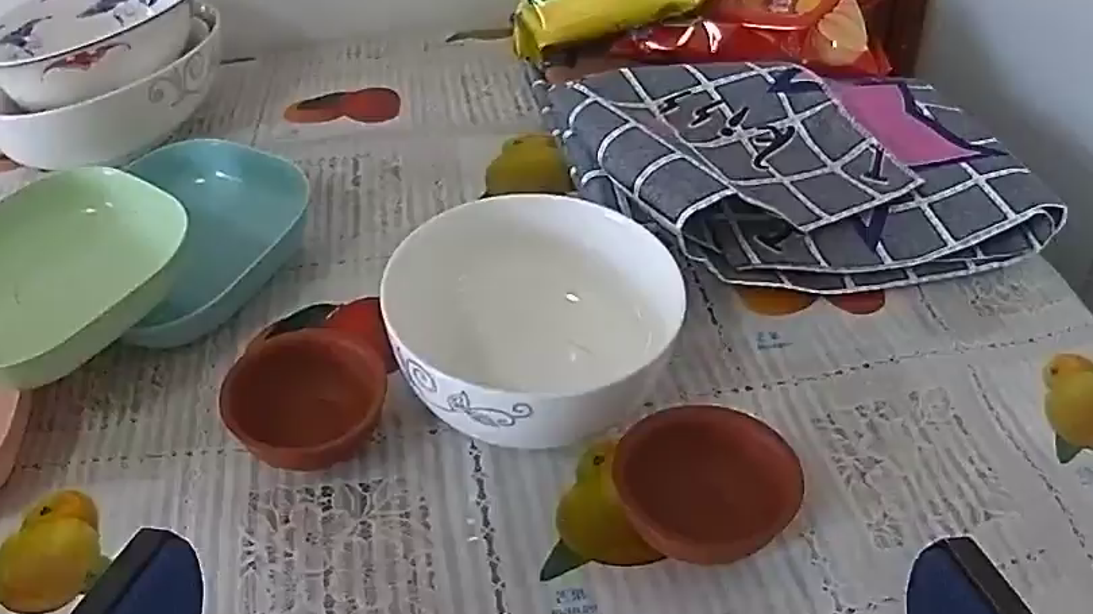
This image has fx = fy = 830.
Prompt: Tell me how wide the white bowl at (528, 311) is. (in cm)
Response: 12 centimeters.

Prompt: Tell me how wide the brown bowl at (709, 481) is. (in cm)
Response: 7 centimeters.

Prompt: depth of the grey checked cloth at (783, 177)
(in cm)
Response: 46 centimeters.

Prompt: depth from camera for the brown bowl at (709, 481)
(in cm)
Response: 32 centimeters.

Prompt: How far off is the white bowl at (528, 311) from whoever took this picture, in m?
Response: 0.39 meters.

